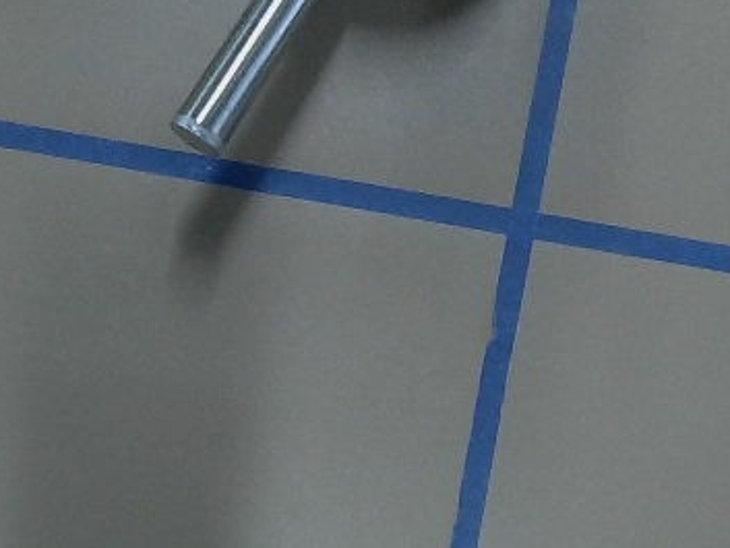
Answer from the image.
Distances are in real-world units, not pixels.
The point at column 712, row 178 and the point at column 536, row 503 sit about 13.6 centimeters from each other.
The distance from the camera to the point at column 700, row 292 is 36.5 centimeters.
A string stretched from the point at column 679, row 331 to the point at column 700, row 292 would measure 1.6 centimeters.
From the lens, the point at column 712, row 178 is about 36.8 centimeters away.
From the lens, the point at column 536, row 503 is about 35.7 centimeters away.
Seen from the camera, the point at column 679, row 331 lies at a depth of 36.4 centimeters.
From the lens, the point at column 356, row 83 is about 36.3 centimeters away.
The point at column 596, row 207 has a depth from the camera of 36.5 centimeters.
